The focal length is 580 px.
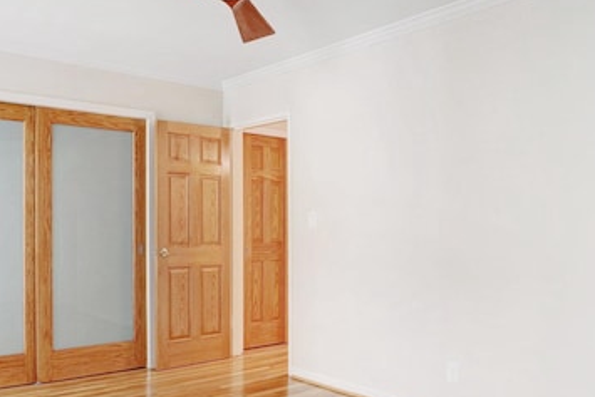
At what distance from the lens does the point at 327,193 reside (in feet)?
14.6

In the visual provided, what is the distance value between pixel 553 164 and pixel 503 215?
37 cm

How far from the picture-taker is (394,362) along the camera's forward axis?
13.0 ft

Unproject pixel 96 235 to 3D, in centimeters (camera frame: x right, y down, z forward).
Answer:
(-163, 30, 449)

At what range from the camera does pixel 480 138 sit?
142 inches

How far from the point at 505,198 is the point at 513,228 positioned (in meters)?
0.18

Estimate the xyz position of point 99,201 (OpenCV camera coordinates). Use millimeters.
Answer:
(-1609, 26, 4526)

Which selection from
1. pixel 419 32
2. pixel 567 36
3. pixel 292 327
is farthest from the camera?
pixel 292 327

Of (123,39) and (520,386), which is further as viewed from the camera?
(123,39)

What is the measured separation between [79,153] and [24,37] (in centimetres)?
94

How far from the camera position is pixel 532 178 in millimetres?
3393

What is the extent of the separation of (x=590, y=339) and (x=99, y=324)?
335cm

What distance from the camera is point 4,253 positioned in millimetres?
3963

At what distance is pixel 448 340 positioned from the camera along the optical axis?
3695 mm

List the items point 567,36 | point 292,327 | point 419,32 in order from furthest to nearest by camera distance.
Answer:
point 292,327 > point 419,32 > point 567,36

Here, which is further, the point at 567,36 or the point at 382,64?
the point at 382,64

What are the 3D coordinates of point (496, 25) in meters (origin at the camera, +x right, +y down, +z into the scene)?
(1.11, -0.98, 3.58)

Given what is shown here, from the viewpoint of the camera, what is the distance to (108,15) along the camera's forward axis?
362 cm

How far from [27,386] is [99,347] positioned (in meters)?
0.63

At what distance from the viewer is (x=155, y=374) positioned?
4.54 metres

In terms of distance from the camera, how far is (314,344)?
4513 mm

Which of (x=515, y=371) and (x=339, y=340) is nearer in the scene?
(x=515, y=371)

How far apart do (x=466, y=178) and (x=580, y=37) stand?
91cm
